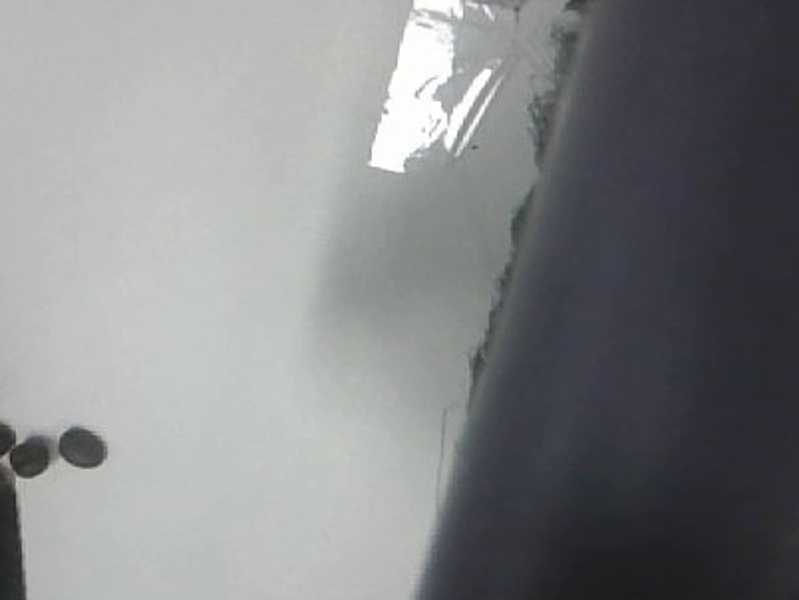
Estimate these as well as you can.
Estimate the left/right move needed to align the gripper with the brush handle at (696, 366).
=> right: 0.8 inches
